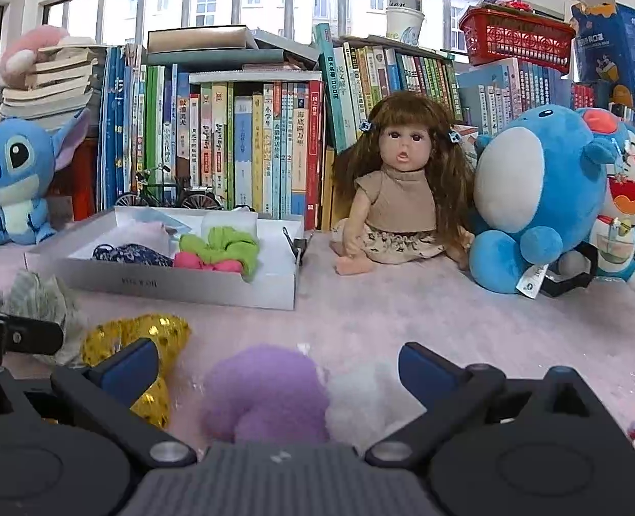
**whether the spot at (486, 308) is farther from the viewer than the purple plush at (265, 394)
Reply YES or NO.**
YES

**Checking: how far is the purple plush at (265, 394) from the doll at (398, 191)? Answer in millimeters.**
347

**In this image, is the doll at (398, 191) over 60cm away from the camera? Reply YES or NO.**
NO

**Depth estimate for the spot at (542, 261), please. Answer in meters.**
0.356

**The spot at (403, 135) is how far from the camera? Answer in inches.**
17.4

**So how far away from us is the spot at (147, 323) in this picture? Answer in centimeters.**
22.5

